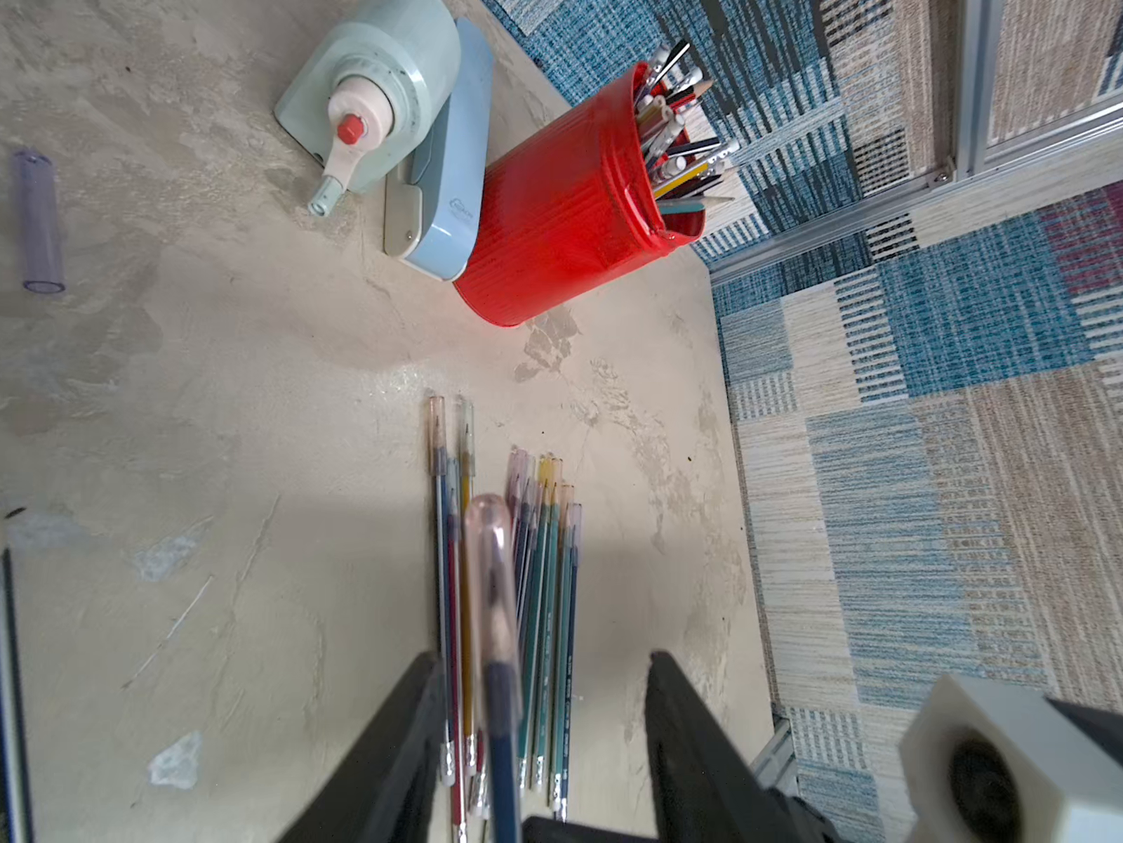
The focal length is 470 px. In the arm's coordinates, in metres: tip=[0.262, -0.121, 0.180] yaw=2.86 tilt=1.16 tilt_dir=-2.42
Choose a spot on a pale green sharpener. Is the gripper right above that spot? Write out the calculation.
Pale green sharpener: pixel (372, 81)
Where the gripper would land: (233, 653)
Offset right in the picture ~ -0.025 m (measured parallel to the ground, though from here the point appears right of the landing spot)
Offset up in the picture ~ 0.221 m
Picture right, in the arm's axes = (cos(yaw), sin(yaw)) = (cos(2.86), sin(2.86)) = (-0.961, 0.278)
Picture up, in the arm's axes = (-sin(yaw), cos(yaw)) = (-0.278, -0.961)
Move = offset right * picture right + offset up * picture up = -0.025 * (-0.961, 0.278) + 0.221 * (-0.278, -0.961) = (-0.037, -0.219) m
Goal = tip + move = (0.262, -0.121) + (-0.037, -0.219) = (0.225, -0.340) m
Distance to move = sqrt((-0.037)**2 + (-0.219)**2) = 0.222 m
Lined up (within 0.02 m)? 0.222 >= 0.02, so no
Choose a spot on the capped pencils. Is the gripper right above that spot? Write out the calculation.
Capped pencils: pixel (550, 584)
Where the gripper would land: (233, 653)
Offset right in the picture ~ 0.197 m
Offset up in the picture ~ 0.037 m
Picture right, in the arm's axes = (cos(yaw), sin(yaw)) = (cos(2.86), sin(2.86)) = (-0.961, 0.278)
Picture up, in the arm's axes = (-sin(yaw), cos(yaw)) = (-0.278, -0.961)
Move = offset right * picture right + offset up * picture up = 0.197 * (-0.961, 0.278) + 0.037 * (-0.278, -0.961) = (-0.200, 0.019) m
Goal = tip + move = (0.262, -0.121) + (-0.200, 0.019) = (0.062, -0.102) m
Distance to move = sqrt((-0.200)**2 + 0.019**2) = 0.201 m
Lined up (within 0.02 m)? 0.201 >= 0.02, so no
